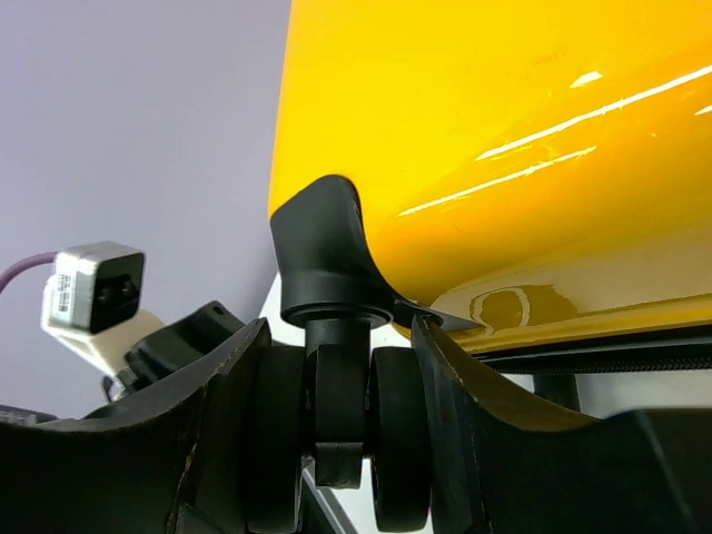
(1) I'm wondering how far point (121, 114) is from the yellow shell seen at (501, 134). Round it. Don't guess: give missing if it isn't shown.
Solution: 54 cm
